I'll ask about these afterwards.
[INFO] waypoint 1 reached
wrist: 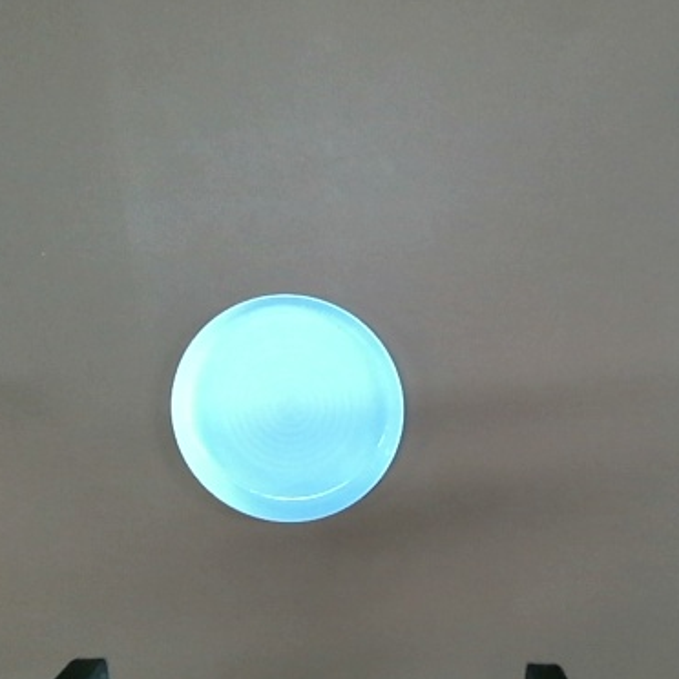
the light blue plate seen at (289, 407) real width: 7in.
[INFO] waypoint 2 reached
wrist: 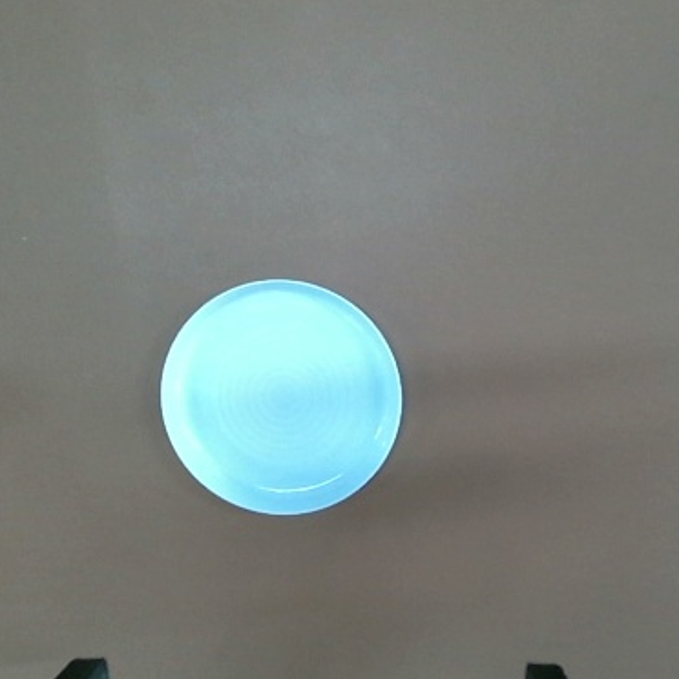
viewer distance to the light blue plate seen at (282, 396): 22in.
